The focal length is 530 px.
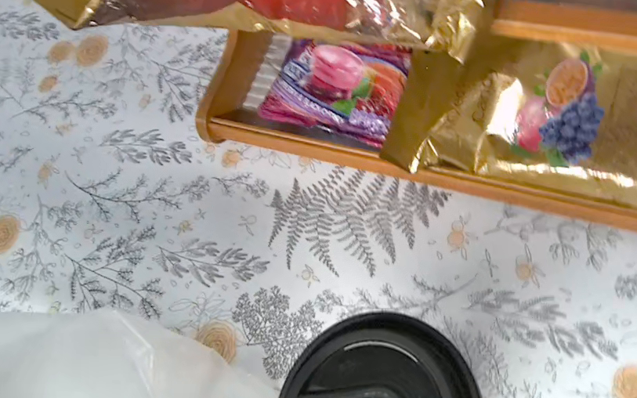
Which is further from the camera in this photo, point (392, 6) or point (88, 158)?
point (88, 158)

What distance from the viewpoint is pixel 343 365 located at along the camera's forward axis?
22.2cm

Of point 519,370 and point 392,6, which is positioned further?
point 519,370

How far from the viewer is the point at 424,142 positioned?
0.39m

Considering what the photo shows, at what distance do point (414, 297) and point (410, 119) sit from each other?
0.426 feet

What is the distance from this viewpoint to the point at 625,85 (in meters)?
0.34

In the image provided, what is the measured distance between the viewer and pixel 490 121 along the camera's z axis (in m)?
0.38

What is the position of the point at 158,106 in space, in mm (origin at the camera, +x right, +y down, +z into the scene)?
(-154, -86, 565)

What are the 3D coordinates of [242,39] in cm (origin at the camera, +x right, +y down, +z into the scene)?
(-6.6, -13.9, 51.3)

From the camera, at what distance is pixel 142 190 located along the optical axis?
53.0cm

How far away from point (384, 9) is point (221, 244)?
0.27m

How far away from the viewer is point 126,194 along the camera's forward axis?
0.53m

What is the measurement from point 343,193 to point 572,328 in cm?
21.0

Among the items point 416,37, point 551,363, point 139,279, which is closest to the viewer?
point 416,37

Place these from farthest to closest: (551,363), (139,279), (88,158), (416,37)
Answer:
1. (88,158)
2. (139,279)
3. (551,363)
4. (416,37)

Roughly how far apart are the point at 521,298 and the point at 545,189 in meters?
0.08

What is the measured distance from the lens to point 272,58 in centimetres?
53.2

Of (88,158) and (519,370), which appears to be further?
(88,158)

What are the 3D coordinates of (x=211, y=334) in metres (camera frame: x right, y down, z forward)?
(-0.082, 0.103, 0.447)

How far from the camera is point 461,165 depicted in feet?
1.28

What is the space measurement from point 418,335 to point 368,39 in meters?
0.15

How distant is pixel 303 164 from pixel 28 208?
280 mm

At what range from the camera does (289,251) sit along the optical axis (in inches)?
17.84
